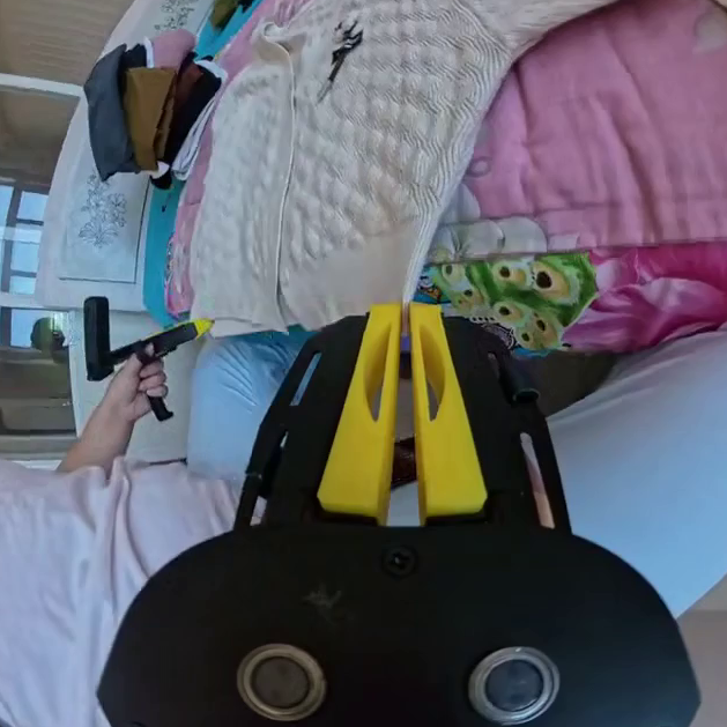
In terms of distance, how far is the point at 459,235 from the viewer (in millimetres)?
205

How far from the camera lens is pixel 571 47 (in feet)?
0.351

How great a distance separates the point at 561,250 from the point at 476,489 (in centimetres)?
16.5

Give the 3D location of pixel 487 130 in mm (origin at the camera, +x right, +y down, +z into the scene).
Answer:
(77, -148, 163)

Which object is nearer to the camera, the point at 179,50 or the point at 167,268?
the point at 179,50

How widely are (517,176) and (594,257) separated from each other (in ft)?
0.224

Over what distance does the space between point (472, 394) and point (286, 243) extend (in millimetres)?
312

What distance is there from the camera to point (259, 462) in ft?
0.241

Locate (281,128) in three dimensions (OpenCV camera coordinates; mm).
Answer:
(-115, -293, 342)

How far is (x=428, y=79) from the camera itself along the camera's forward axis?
17.6cm

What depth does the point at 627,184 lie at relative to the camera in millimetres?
118

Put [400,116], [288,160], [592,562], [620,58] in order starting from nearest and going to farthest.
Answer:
[592,562] < [620,58] < [400,116] < [288,160]

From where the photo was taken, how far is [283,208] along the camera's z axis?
1.090ft

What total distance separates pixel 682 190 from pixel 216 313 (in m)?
0.563

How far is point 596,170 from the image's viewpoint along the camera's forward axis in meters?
0.126

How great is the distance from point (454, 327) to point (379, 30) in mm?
325

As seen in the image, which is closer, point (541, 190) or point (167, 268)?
point (541, 190)

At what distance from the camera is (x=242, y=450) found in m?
0.496

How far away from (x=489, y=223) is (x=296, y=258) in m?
0.209

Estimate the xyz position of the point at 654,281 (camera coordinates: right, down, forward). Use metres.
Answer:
(0.165, -0.040, 0.134)

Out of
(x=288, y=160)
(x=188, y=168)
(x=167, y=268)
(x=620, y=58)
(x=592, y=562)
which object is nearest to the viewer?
(x=592, y=562)

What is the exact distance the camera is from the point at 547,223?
0.161m

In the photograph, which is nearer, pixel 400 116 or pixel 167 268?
pixel 400 116
